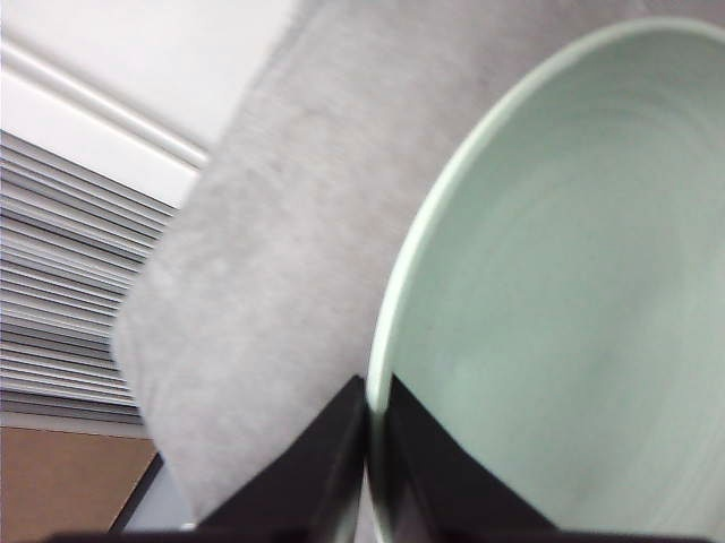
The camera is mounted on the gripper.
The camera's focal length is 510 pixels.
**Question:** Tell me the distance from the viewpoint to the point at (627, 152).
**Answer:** 155mm

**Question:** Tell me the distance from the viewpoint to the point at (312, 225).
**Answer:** 474mm

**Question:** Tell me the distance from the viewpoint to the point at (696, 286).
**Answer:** 184mm

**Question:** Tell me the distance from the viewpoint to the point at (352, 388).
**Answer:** 112mm

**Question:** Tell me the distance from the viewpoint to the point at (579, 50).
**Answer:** 122mm

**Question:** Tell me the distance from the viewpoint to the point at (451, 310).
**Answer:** 145mm

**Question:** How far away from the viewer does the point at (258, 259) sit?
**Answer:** 511mm

